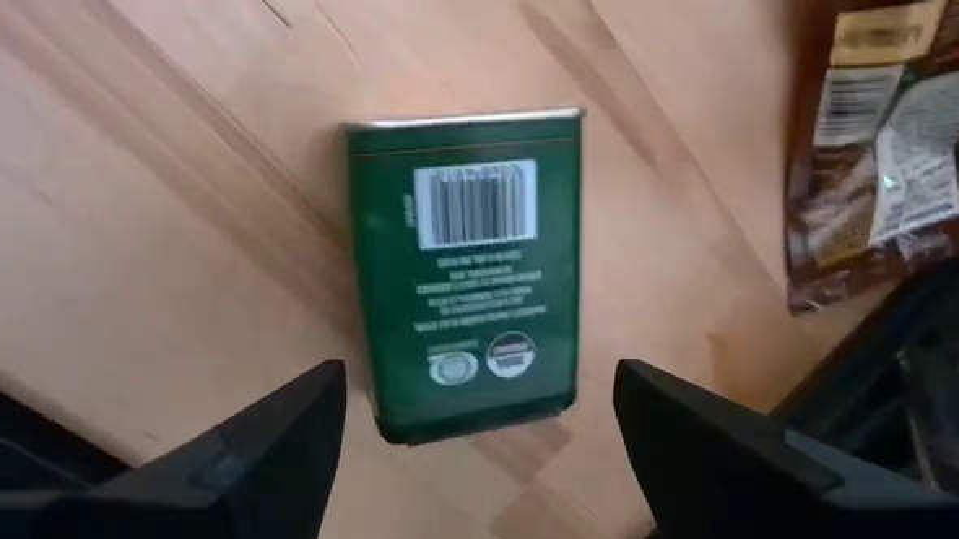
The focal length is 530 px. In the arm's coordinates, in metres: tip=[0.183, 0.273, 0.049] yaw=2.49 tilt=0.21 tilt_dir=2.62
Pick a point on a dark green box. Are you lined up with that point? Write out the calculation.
Dark green box: pixel (467, 268)
Going straight down, the gripper lands at: (465, 334)
Error right in the picture ≈ 0.000 m
Error up in the picture ≈ 0.018 m
Picture right, in the arm's axes = (cos(yaw), sin(yaw)) = (cos(2.49), sin(2.49)) = (-0.795, 0.606)
Picture up, in the arm's axes = (-sin(yaw), cos(yaw)) = (-0.606, -0.795)
Move = error right × picture right + error up × picture up = 0.000 × (-0.795, 0.606) + 0.018 × (-0.606, -0.795) = (-0.011, -0.014) m
Target = tip + move = (0.183, 0.273) + (-0.011, -0.014) = (0.172, 0.259) m
Length of the move = √((-0.011)² + (-0.014)²) = 0.018 m
Lined up (within 0.02 m)? 0.018 < 0.02, so yes
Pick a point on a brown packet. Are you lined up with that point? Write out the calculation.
Brown packet: pixel (880, 148)
Going straight down, the gripper lands at: (465, 334)
Error right in the picture ≈ 0.145 m
Error up in the picture ≈ 0.043 m
Picture right, in the arm's axes = (cos(yaw), sin(yaw)) = (cos(2.49), sin(2.49)) = (-0.795, 0.606)
Picture up, in the arm's axes = (-sin(yaw), cos(yaw)) = (-0.606, -0.795)
Move = error right × picture right + error up × picture up = 0.145 × (-0.795, 0.606) + 0.043 × (-0.606, -0.795) = (-0.141, 0.054) m
Target = tip + move = (0.183, 0.273) + (-0.141, 0.054) = (0.042, 0.327) m
Length of the move = √((-0.141)² + 0.054²) = 0.151 m
Lined up (within 0.02 m)? 0.151 ≥ 0.02, so no
